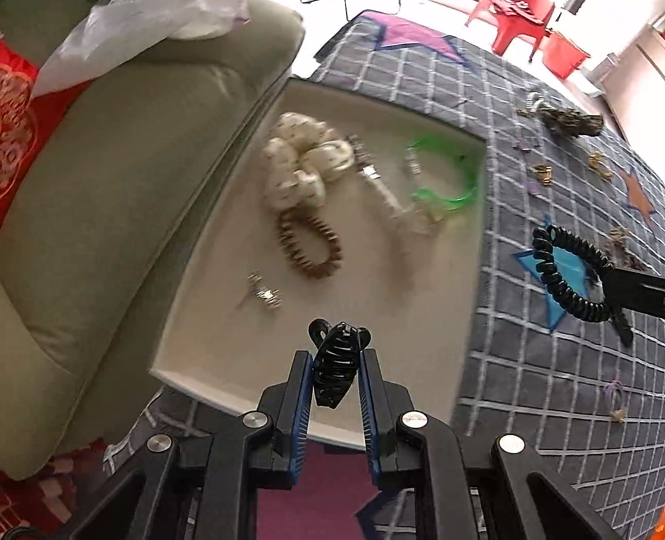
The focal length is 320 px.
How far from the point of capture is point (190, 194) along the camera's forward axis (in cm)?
43.5

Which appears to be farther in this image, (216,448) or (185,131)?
(185,131)

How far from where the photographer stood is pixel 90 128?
38.0 centimetres

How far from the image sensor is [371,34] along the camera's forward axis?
373mm

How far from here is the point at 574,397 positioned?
0.23 metres

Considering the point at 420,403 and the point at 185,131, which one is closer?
the point at 420,403

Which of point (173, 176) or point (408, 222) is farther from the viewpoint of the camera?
point (173, 176)

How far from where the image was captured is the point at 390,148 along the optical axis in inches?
11.48

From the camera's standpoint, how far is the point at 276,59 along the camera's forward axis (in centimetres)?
47.7

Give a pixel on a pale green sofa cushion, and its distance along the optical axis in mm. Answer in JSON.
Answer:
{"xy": [102, 236], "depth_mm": 343}

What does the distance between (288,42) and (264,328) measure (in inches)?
21.11

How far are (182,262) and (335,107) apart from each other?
325 millimetres

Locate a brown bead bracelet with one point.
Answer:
[309,251]

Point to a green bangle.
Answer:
(450,174)

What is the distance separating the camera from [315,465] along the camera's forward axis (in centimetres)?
20.2

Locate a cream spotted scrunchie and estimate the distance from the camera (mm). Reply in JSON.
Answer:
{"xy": [304, 167], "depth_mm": 246}

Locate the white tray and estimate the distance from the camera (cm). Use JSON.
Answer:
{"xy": [209, 338], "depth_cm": 22.1}

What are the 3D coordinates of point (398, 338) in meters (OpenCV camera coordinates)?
(0.050, 0.053, 0.236)

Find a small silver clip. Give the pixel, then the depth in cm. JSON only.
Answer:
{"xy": [263, 293], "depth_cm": 23.4}

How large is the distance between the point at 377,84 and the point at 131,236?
374mm

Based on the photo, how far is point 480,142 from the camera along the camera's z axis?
0.28m

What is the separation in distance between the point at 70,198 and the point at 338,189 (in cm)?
40.7

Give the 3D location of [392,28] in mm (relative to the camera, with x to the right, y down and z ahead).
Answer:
(94, -384, 389)
